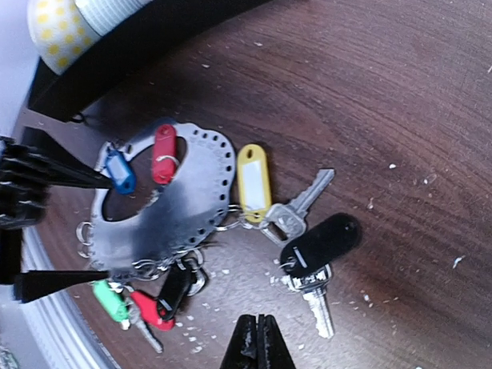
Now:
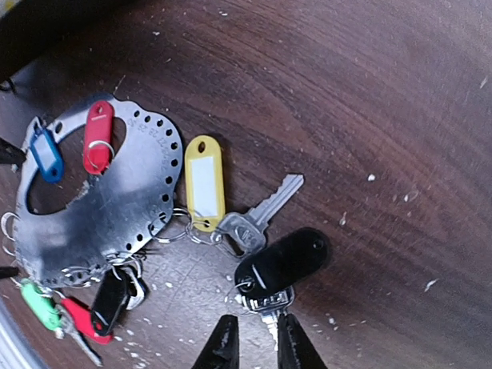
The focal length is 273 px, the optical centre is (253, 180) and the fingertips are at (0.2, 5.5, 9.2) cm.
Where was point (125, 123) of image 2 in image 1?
[186, 141]
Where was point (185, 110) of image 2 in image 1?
[235, 125]
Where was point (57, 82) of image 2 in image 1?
[125, 112]
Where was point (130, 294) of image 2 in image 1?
[191, 282]
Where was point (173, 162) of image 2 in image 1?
[227, 168]
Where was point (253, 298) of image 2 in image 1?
[296, 276]
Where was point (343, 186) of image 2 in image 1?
[368, 175]
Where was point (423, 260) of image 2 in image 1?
[448, 237]
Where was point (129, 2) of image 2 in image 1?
[180, 42]
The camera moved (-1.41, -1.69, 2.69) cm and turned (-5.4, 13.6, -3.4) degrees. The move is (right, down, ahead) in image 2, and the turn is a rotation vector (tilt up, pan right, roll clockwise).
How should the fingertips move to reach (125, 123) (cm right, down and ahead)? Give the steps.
Same point in image 1: (186, 141)
Lens distortion: too large to triangulate
Depth ≈ 15.3 cm
Right of the camera ≈ -7.9 cm
Down from the camera ≈ -3.5 cm
From the fingertips = (right, down, depth) − fingertips = (-7.9, -3.5, 15.3) − (0.2, 5.5, 9.2) = (-8.1, -9.0, 6.1) cm
Between the fingers? no
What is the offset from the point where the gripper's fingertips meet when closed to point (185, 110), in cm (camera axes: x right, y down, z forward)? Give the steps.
Same point in image 1: (235, 125)
Lens distortion: too large to triangulate
Depth ≈ 14.7 cm
Right of the camera ≈ -3.8 cm
Down from the camera ≈ -4.0 cm
From the fingertips = (right, down, depth) − fingertips = (-3.8, -4.0, 14.7) − (0.2, 5.5, 9.2) = (-4.0, -9.5, 5.5) cm
Between the fingers? no
